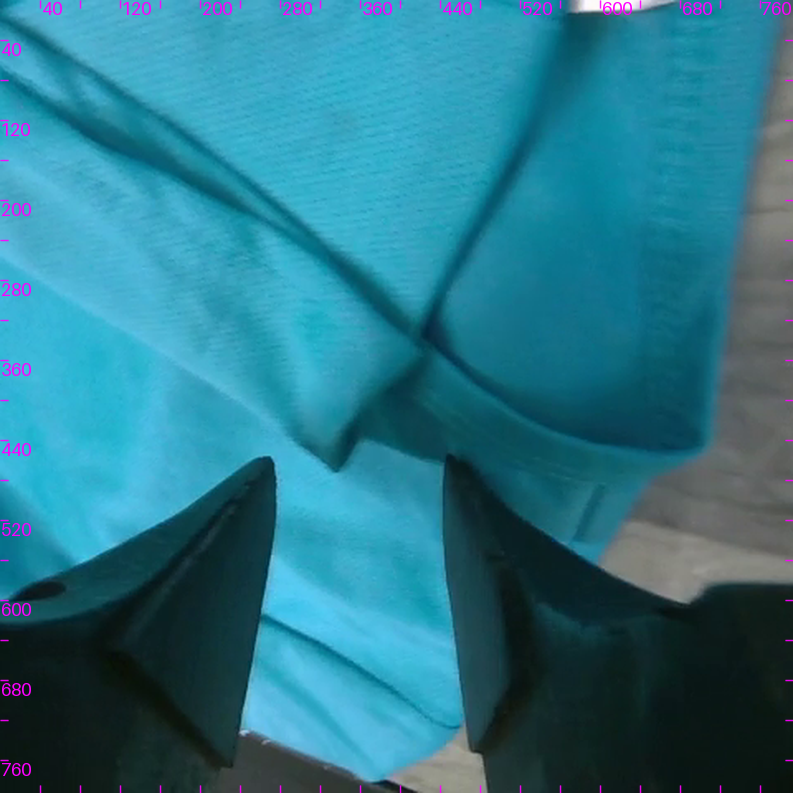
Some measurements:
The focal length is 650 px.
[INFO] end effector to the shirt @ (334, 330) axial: 0.6 in
